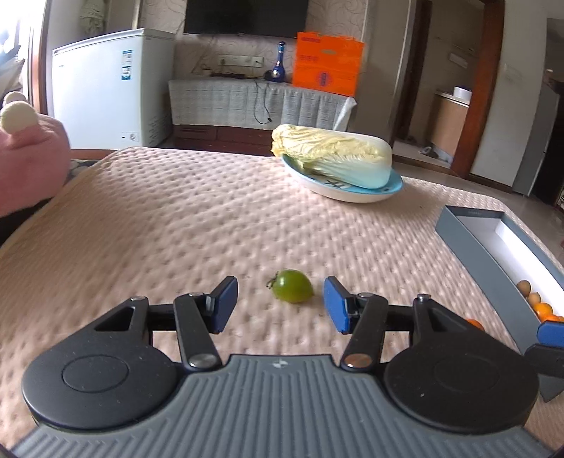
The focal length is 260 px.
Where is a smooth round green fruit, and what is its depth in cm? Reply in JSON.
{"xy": [292, 290], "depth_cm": 20.3}
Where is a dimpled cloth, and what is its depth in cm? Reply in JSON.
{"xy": [176, 218], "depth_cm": 28.6}
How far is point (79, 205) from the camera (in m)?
0.275
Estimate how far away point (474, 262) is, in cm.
25.6
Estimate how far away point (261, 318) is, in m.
0.195
